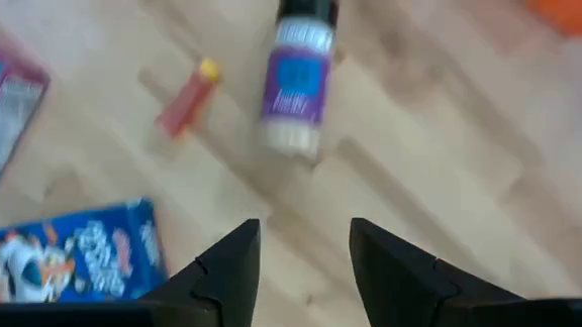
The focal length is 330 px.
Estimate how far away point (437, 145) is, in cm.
26.9
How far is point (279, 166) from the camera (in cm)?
26.8
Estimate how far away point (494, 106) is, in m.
0.267
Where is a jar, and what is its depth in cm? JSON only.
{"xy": [298, 75], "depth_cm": 21.9}
